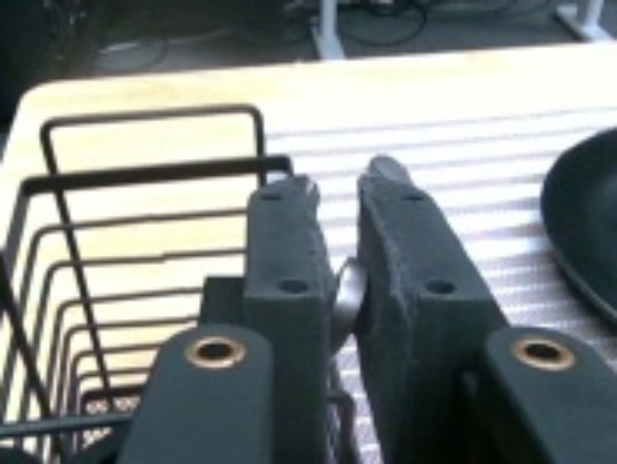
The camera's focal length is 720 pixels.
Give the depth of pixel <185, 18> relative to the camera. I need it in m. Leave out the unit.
1.84
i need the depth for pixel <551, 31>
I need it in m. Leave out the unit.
2.02
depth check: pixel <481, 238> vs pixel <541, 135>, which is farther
pixel <541, 135>
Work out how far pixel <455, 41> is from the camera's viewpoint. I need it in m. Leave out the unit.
1.97
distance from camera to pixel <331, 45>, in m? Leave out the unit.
1.85
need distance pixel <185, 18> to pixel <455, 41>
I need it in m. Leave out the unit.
0.73
